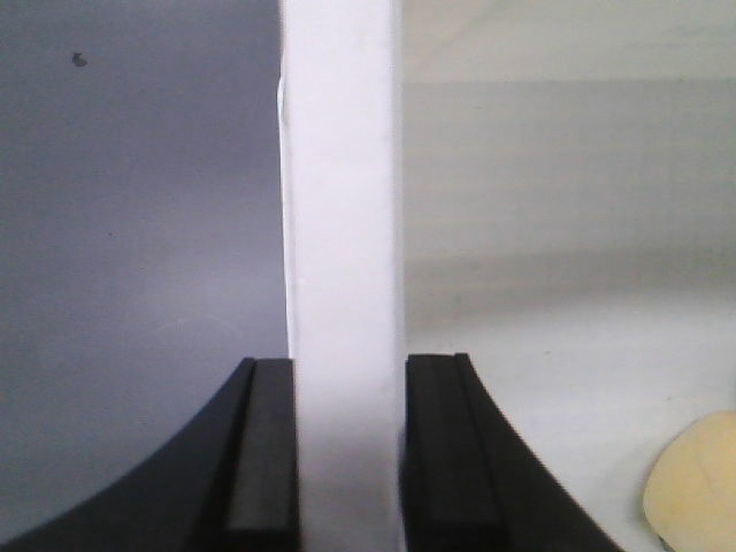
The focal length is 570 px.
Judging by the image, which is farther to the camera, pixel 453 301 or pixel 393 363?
pixel 453 301

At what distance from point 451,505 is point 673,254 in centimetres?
30.6

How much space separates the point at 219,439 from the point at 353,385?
2.2cm

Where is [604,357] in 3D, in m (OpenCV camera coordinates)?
(0.138, 0.059, 0.316)

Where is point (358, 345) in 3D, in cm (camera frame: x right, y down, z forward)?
(0.1, 1.5, 8.8)

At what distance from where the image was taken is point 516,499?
0.243 feet

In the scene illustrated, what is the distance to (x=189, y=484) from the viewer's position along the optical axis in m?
0.075

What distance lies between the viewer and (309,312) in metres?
0.088

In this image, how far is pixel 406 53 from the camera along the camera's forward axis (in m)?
0.276

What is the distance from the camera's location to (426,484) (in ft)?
0.253

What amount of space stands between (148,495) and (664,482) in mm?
304

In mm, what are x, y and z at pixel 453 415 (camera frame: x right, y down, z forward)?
(16, 27, 92)

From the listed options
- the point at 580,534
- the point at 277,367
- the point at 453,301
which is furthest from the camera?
the point at 453,301

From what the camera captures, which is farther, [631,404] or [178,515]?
[631,404]

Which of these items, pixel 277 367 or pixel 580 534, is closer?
pixel 580 534

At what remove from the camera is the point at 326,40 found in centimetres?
8.7

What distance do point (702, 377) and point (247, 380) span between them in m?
0.305

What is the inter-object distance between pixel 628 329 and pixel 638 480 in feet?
0.269

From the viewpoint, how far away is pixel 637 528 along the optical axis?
0.308 metres

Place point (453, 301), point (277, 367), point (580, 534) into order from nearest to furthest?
point (580, 534) → point (277, 367) → point (453, 301)

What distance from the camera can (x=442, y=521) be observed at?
0.071 meters

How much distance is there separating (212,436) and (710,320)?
325mm

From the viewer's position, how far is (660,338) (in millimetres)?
320
